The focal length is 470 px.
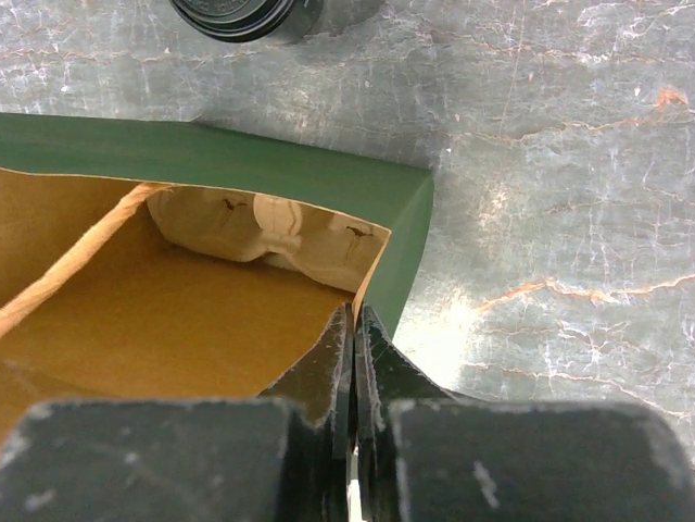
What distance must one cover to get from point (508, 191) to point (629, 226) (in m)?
0.092

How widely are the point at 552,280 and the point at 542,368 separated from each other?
0.076 meters

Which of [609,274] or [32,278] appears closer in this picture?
[32,278]

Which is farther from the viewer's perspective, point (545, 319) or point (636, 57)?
point (545, 319)

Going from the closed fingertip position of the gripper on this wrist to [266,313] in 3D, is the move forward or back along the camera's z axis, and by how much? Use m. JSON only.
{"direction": "forward", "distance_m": 0.148}

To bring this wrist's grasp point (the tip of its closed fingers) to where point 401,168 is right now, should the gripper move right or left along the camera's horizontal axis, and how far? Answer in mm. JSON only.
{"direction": "right", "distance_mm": 36}

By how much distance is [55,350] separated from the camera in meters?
0.216

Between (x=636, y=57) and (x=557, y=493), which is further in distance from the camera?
(x=636, y=57)

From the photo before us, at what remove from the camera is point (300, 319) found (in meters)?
0.302

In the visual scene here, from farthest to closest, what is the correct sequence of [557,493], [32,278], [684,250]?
[684,250], [32,278], [557,493]

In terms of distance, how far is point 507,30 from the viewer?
328 mm

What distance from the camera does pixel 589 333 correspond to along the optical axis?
0.367 meters

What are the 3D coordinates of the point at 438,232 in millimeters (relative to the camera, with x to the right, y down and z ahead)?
(73, -23, 375)

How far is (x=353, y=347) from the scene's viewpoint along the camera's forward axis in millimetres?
109

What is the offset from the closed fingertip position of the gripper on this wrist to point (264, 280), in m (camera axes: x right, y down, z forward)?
(-0.063, -0.003, 0.197)

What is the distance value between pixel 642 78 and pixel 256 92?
0.931 ft

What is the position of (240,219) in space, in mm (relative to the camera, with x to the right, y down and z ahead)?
(-84, -33, 371)

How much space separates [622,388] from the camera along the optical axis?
37.2cm

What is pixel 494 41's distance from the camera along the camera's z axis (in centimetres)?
33.2

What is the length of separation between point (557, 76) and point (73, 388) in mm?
347

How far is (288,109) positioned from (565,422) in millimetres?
374

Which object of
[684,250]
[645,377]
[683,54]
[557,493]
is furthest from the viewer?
[645,377]

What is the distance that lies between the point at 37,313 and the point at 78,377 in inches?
2.41

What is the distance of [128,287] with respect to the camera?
28.7 cm

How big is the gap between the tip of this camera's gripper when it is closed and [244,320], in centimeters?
15.0

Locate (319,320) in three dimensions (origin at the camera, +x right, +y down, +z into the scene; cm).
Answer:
(-1.8, 3.8, 30.7)

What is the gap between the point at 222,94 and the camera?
1.264 ft
